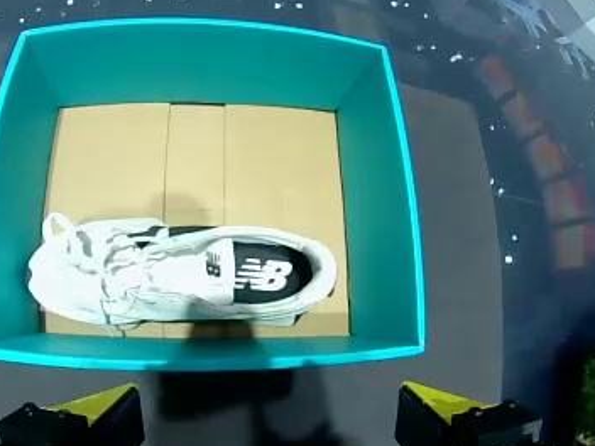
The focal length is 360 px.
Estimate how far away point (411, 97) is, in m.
0.484
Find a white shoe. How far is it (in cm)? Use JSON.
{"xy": [186, 276], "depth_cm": 28.0}
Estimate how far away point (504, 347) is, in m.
0.468
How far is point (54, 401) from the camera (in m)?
0.328
